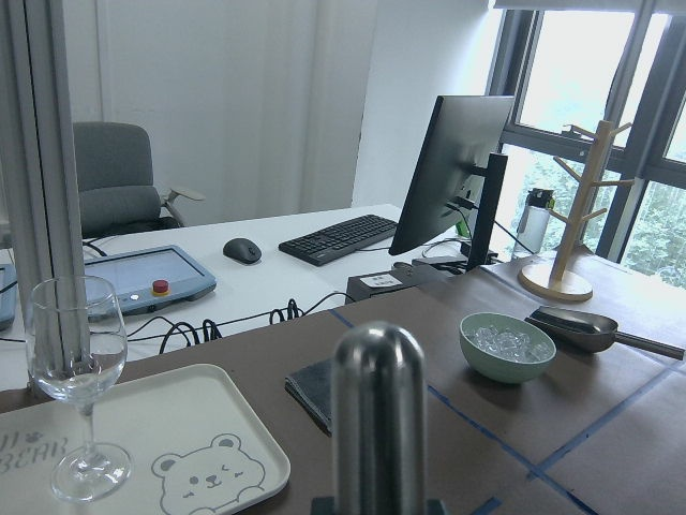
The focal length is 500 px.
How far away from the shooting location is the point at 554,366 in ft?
2.52

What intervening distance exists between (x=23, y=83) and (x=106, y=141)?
5.896 feet

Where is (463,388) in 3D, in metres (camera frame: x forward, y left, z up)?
(0.684, -0.165, -0.176)

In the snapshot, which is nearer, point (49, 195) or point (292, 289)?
point (49, 195)

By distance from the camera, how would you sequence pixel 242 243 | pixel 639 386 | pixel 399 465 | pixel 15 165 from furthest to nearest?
pixel 242 243 > pixel 639 386 > pixel 15 165 > pixel 399 465

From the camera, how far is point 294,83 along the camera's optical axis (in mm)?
2614

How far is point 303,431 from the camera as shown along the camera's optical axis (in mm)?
569

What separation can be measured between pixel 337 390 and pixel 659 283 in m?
1.28

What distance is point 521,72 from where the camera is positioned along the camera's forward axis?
2.86 m

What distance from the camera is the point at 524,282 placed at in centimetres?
105.9

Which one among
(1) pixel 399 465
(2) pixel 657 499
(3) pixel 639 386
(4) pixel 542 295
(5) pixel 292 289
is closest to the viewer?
(1) pixel 399 465

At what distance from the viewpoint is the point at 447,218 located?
3.907 ft

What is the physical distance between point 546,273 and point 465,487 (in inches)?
27.13

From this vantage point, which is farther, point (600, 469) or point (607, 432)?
point (607, 432)

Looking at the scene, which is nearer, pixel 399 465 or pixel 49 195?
pixel 399 465

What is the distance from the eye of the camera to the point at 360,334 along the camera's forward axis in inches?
4.35

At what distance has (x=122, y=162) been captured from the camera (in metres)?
2.13

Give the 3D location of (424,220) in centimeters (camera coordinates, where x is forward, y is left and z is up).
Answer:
(106.0, -17.3, 8.5)

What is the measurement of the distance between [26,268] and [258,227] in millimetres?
1001

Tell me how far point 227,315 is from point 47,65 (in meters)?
0.62

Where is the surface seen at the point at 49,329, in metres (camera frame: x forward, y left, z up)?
(0.396, 0.234, -0.055)

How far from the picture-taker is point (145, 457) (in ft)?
1.66

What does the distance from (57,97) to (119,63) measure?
2124mm
